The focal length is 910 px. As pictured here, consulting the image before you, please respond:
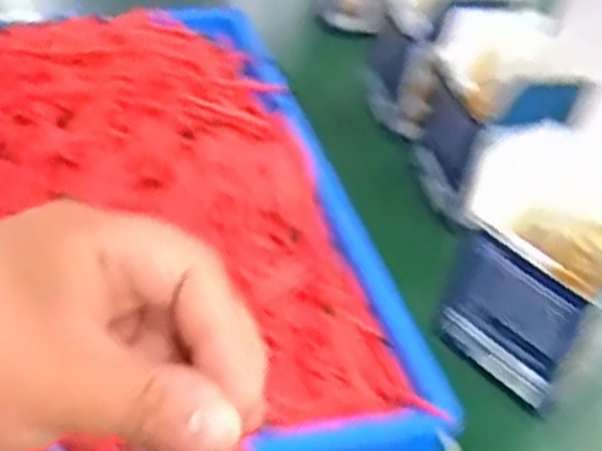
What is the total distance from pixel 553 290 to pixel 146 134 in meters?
0.260

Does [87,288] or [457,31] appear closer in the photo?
[87,288]

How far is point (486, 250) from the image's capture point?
1.634 ft

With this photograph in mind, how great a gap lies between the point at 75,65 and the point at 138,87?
4.4 cm

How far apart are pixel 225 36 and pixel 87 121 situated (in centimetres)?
17.3

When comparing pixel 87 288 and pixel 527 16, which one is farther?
pixel 527 16

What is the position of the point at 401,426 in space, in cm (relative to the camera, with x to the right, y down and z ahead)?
(4.8, 9.7, 44.4)

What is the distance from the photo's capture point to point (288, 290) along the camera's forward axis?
51.6 cm

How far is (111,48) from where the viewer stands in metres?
0.609

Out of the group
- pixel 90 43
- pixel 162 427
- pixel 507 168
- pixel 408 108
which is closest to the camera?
pixel 162 427

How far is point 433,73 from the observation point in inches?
26.47

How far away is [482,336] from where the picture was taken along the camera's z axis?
53.5 cm

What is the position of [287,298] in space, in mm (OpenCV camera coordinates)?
(-8, 41, 506)

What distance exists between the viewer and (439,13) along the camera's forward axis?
648mm

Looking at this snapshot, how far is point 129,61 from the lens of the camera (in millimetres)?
603

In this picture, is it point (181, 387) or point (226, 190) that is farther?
point (226, 190)

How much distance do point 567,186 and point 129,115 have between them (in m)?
0.266

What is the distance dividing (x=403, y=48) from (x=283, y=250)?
0.239 m

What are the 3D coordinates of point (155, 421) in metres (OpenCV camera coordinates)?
(-0.041, 0.055, 0.255)

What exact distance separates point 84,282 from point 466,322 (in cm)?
32.0

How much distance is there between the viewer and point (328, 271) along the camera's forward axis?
1.742 feet

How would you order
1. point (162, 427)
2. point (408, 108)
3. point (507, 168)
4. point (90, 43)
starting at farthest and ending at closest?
point (408, 108), point (90, 43), point (507, 168), point (162, 427)

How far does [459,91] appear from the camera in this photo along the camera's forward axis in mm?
622
